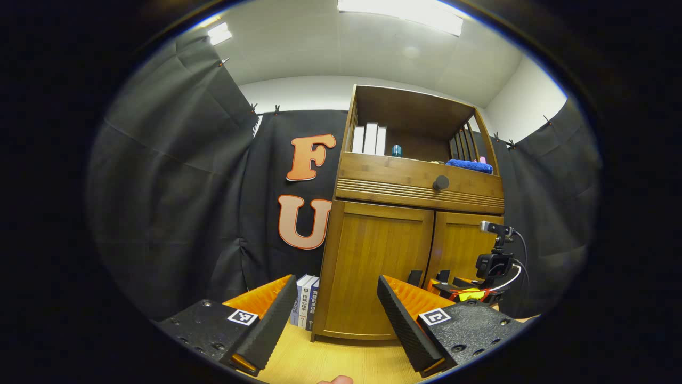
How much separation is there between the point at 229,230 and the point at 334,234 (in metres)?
0.708

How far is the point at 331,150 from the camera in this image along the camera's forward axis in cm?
90.0

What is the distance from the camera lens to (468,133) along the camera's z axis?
0.632 m

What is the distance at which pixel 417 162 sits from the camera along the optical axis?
1.471ft

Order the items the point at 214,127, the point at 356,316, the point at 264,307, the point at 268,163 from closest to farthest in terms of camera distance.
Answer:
the point at 264,307, the point at 356,316, the point at 214,127, the point at 268,163

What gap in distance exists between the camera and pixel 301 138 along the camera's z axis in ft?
3.161

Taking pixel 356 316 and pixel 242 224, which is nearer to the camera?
pixel 356 316

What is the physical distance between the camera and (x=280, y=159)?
37.55 inches

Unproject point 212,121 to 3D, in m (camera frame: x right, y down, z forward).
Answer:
(-0.676, -0.444, 0.628)

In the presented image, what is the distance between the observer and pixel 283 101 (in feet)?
6.167

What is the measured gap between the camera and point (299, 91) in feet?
6.308

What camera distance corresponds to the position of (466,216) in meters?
0.385

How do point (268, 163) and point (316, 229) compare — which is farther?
point (268, 163)

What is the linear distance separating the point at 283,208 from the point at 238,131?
64.3 cm

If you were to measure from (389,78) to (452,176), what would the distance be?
242.9 centimetres

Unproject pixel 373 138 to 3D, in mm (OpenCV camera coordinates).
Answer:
(118, -224, 560)

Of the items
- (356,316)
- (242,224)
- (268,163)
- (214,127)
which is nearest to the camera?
(356,316)

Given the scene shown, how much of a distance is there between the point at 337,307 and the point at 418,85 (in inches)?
115.15

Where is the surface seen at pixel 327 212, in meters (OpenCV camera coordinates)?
(-0.062, 0.091, 0.817)

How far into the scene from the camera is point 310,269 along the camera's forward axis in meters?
0.803

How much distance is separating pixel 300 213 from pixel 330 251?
1.564 feet

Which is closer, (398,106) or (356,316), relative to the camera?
(356,316)

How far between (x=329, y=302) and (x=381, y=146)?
0.572m
